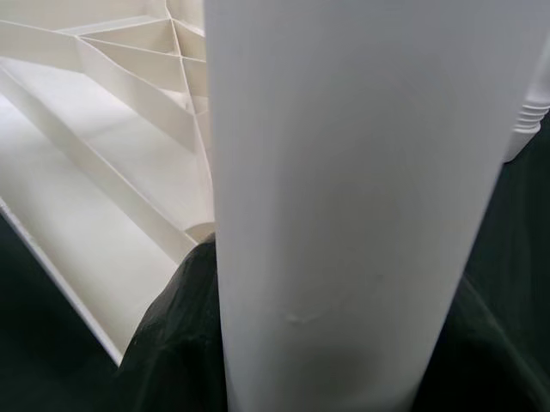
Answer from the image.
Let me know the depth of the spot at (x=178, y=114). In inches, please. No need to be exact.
Maybe 9 in.
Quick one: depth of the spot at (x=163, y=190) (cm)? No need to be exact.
I'd say 20 cm.
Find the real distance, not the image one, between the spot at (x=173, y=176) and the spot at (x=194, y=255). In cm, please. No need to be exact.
Around 15 cm.
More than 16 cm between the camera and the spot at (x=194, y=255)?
No
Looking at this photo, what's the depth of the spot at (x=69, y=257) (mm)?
It's 161 mm away.
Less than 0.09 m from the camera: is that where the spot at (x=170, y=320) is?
Yes
